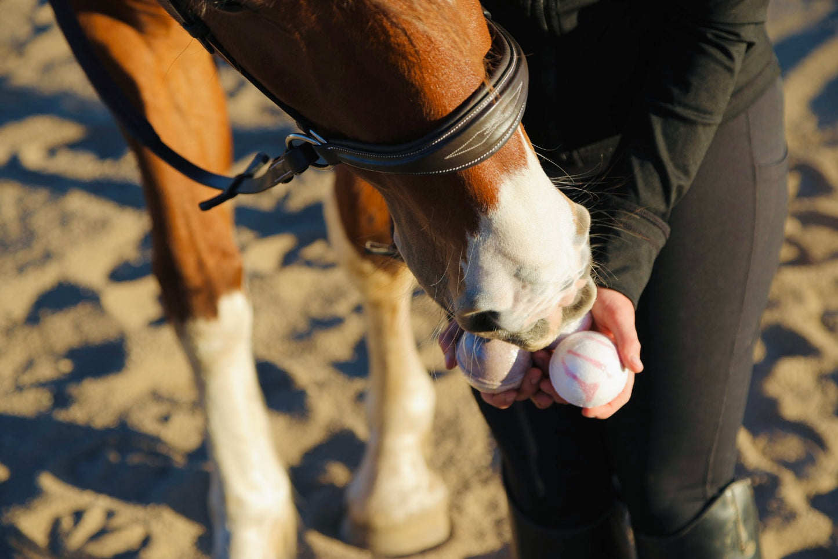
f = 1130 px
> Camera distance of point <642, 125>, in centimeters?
about 111 cm
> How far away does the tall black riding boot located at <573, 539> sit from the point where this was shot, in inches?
about 48 in
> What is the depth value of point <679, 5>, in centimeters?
about 109 cm
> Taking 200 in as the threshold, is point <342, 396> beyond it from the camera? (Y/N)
N
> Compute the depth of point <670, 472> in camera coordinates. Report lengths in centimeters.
about 117 cm
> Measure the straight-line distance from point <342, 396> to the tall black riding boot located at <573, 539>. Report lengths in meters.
about 0.67 m
